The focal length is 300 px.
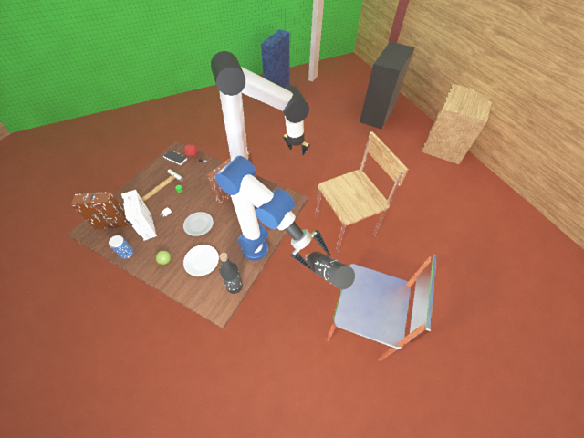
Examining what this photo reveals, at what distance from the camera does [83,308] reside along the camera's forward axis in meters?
2.252

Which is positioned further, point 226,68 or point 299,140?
point 299,140

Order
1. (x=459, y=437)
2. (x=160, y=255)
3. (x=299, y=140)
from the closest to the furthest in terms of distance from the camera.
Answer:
1. (x=299, y=140)
2. (x=160, y=255)
3. (x=459, y=437)

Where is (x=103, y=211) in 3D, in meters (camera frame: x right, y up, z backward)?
(-0.924, 0.038, -1.458)

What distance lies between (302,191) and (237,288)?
1.735 meters

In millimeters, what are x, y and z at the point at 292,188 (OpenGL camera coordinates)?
(5, 305, -2962)

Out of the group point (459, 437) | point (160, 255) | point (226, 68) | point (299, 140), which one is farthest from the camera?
point (459, 437)

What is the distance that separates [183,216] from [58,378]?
149.0 centimetres

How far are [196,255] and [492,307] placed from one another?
224.0 cm

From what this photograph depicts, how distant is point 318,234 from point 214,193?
0.730 m

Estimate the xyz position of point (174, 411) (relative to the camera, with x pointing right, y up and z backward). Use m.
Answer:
(-0.744, -1.225, -1.886)

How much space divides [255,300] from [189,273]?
992 millimetres

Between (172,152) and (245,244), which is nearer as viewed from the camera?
(245,244)

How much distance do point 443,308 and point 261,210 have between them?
1.917 m

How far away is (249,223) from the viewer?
126.8 cm

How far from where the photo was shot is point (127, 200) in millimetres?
1427

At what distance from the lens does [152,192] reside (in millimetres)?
1694

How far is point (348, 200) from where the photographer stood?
2.297 m

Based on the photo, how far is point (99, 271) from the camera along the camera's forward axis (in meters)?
2.428

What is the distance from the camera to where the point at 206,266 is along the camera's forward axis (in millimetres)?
1453

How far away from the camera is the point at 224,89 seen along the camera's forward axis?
39.66 inches

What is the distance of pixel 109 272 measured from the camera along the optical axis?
2.424 metres

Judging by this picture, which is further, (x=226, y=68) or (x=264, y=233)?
(x=264, y=233)
